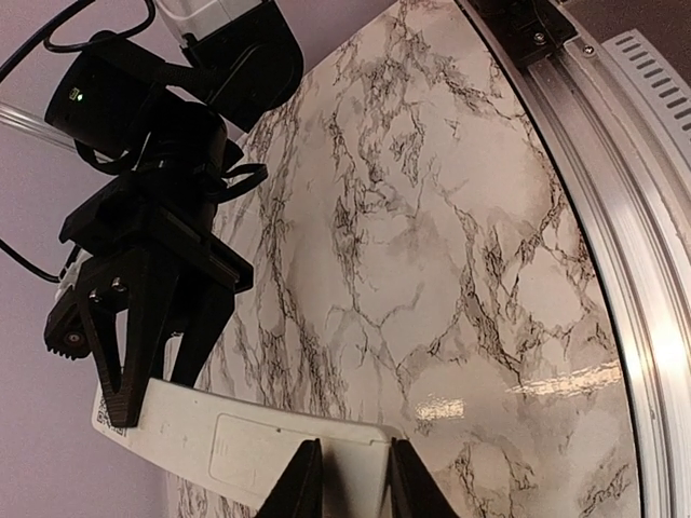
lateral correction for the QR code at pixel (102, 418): left
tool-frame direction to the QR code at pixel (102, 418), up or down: down
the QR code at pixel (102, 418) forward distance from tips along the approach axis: 3.0 cm
